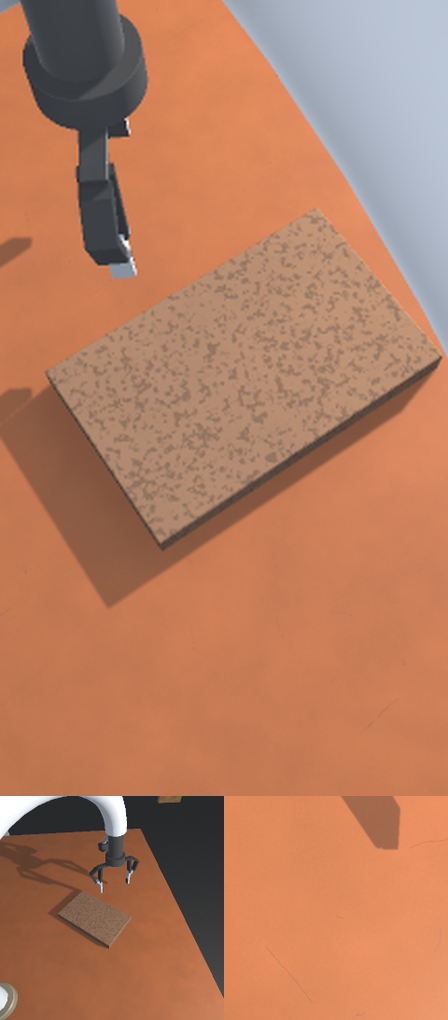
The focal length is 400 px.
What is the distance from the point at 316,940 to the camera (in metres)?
0.153

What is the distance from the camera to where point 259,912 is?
15.3 cm

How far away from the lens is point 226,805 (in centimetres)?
14.6

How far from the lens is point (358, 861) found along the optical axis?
0.145m

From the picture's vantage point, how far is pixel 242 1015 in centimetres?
16.4

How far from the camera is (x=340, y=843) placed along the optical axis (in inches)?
5.68
